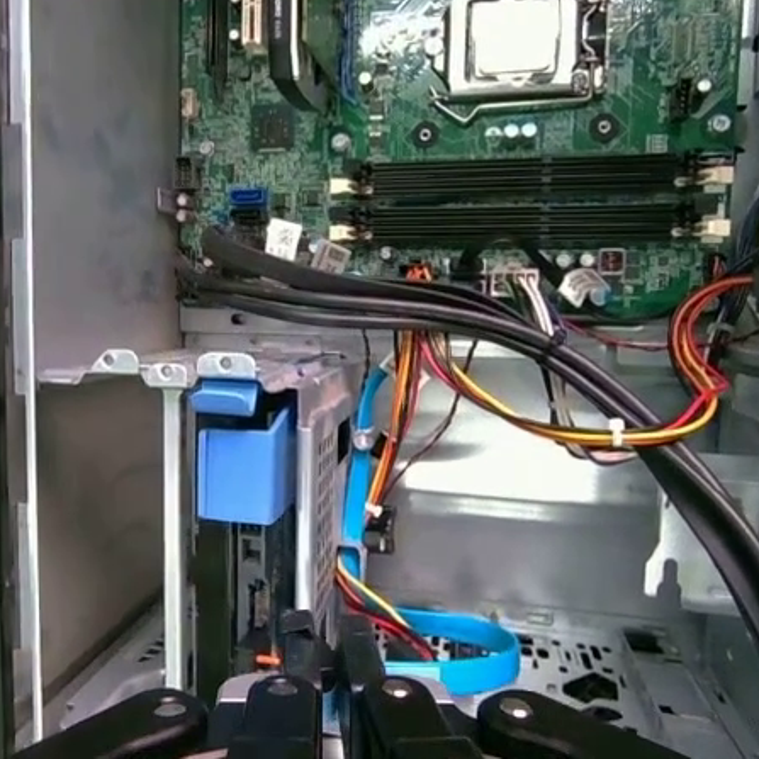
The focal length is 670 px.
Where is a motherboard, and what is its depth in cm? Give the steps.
Pixel: (471, 112)
Edges: (181, 107), (738, 132)
Size in the image = √((738 - 181)² + (132 - 107)²) = 558 px
Actual size ≈ 24.8 cm
Distance = focal length · actual size / size in the image = 670 · 24.8 / 558 = 29.8 cm
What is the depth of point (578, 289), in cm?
28.6
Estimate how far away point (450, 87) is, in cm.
29.9
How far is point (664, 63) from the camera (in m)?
0.28
